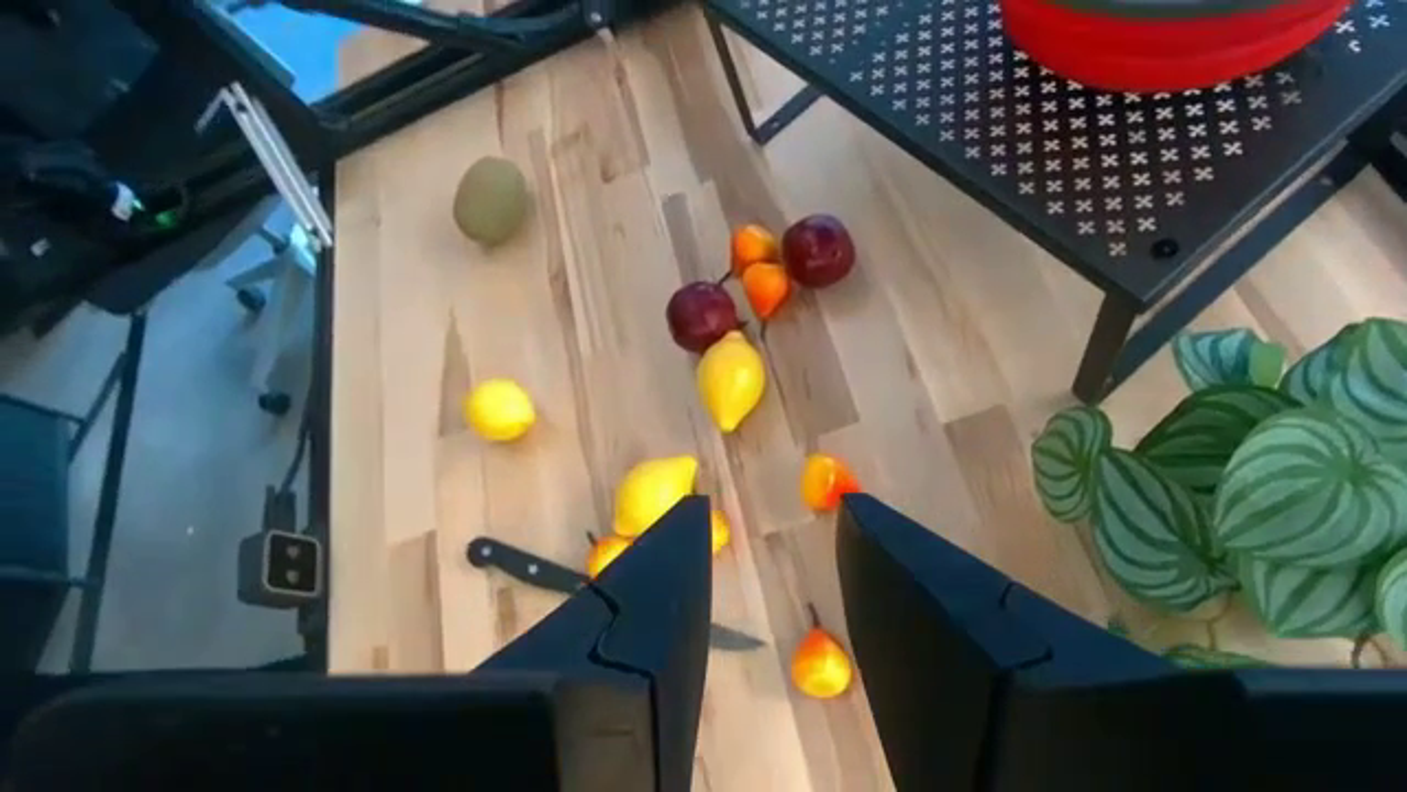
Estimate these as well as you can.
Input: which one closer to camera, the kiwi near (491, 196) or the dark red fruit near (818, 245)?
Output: dark red fruit
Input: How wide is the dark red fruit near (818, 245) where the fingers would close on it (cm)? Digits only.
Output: 4.4
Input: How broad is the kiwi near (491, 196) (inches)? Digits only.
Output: 2.1
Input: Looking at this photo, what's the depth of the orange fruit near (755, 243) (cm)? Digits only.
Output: 48.5
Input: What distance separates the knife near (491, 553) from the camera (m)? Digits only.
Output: 0.477
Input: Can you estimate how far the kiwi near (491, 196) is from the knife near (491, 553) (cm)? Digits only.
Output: 28.2
